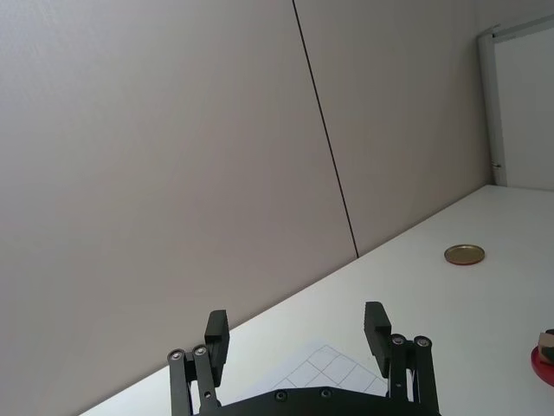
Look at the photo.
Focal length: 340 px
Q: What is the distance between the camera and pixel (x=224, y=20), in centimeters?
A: approx. 51 centimeters
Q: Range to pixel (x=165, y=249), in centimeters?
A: approx. 51 centimeters
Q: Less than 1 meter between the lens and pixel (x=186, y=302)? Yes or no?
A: yes
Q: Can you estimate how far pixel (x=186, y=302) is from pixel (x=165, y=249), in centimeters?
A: approx. 9 centimeters
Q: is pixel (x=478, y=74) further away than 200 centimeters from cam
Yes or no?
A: no
